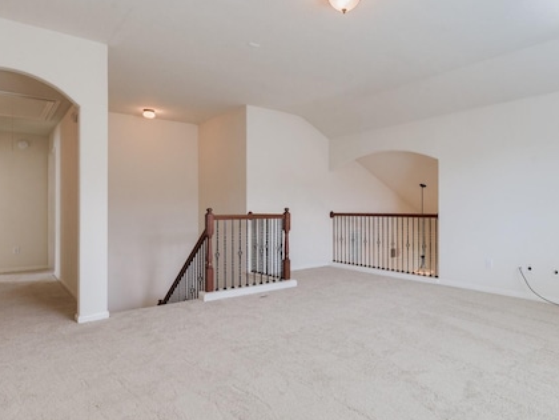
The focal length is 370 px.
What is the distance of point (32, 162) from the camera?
343 inches

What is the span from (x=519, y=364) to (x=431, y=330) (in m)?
0.89

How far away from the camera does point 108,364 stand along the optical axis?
306 centimetres

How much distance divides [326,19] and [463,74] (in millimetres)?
2115

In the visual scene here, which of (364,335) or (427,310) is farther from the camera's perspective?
(427,310)

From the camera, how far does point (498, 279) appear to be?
185 inches

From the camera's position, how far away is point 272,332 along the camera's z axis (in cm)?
358

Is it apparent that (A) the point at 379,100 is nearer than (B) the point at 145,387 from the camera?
No

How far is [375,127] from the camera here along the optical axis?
6.40 m

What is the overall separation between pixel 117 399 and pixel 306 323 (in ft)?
5.94

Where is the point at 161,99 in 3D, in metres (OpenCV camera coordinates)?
(-1.83, -1.79, 6.25)

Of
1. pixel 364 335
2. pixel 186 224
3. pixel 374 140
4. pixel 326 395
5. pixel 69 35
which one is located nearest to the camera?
pixel 326 395

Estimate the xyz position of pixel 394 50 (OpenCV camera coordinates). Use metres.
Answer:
(1.29, -1.78, 3.93)

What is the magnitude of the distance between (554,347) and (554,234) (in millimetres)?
1841

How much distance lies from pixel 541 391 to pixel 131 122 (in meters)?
7.36

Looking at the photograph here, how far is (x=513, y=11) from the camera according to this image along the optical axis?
9.67 feet

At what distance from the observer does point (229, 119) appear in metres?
6.98

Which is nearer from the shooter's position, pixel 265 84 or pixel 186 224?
pixel 265 84

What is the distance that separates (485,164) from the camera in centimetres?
484

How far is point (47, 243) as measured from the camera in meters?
8.85

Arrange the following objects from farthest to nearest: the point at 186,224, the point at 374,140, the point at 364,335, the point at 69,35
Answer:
the point at 186,224, the point at 374,140, the point at 69,35, the point at 364,335

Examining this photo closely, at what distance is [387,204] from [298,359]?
624 centimetres

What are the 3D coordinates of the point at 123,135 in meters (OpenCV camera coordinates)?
(-2.82, -1.40, 7.35)
